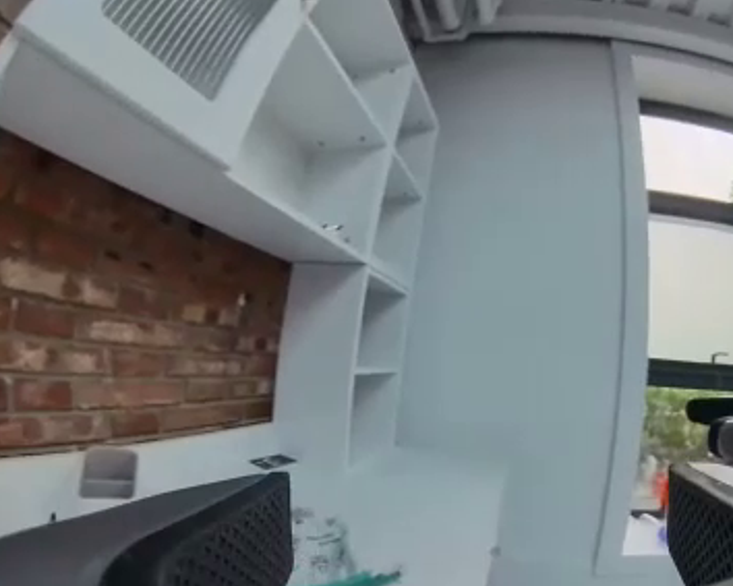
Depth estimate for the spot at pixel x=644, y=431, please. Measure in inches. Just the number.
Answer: 35.2
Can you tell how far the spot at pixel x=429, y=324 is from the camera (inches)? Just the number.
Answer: 43.8
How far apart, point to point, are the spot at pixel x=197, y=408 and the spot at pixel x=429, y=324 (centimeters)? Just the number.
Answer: 75.3
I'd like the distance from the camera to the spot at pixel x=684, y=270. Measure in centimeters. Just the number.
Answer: 92.6
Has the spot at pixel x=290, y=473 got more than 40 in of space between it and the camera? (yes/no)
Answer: No.
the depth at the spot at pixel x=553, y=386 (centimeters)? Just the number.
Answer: 88.0
